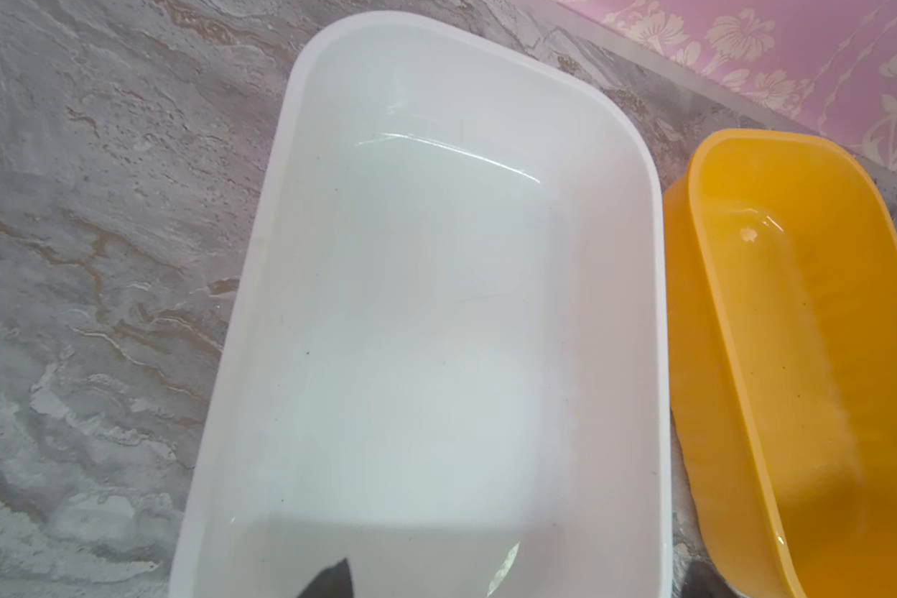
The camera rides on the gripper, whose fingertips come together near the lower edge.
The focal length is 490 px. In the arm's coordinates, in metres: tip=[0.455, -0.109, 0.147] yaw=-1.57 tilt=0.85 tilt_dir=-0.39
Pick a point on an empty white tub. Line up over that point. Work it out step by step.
Empty white tub: pixel (430, 264)
Spot straight below the gripper: (391, 529)
Offset right in the image ≈ 0.011 m
Offset up in the image ≈ 0.115 m
Image right, in the arm's axes = (cos(yaw), sin(yaw)) = (cos(-1.57), sin(-1.57)) = (0.001, -1.000)
Image up, in the arm's axes = (-sin(yaw), cos(yaw)) = (1.000, 0.001)
Move = offset right × image right + offset up × image up = 0.011 × (0.001, -1.000) + 0.115 × (1.000, 0.001) = (0.115, -0.011) m
Target = tip + move = (0.455, -0.109) + (0.115, -0.011) = (0.570, -0.120) m
Length of the move = √(0.115² + (-0.011)²) = 0.116 m
Lined up before the move (within 0.02 m)? 0.116 ≥ 0.02, so no
